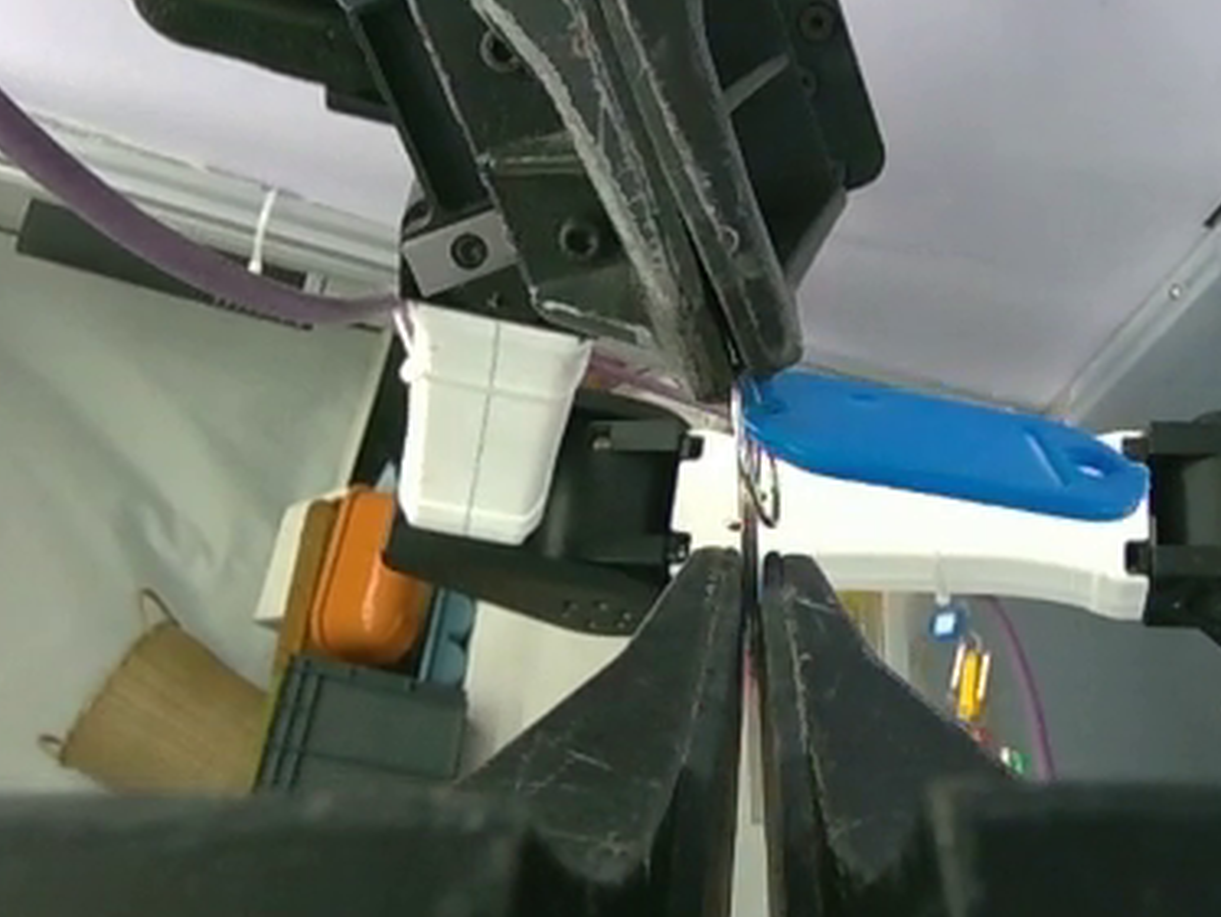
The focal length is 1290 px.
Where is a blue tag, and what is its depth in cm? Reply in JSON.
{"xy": [837, 429], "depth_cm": 14.3}
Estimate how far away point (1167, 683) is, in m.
0.708
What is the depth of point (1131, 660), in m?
0.746
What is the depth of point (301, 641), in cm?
239.0
